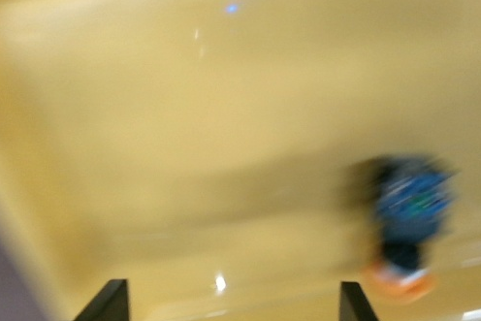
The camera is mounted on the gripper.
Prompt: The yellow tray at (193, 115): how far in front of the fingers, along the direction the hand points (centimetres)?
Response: 5

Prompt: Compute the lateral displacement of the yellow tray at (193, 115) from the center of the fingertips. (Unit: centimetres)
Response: 3 left

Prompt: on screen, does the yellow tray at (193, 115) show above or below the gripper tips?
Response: above

